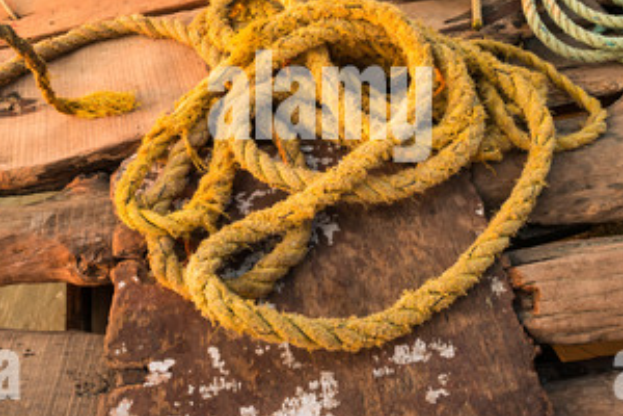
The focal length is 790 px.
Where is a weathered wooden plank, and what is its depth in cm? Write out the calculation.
Position in the image: (333, 286)
Edges: (109, 356), (511, 315)
Span in the image = sqrt((511 - 109)**2 + (356 - 315)**2) = 404 px
Physical span ~ 40.6 cm
Distance from the camera = focal length * physical span / span in the image = 790 * 40.6 / 404 = 79.4 cm
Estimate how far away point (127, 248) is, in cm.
88.7
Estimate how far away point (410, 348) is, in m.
0.80
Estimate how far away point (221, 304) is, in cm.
77.1
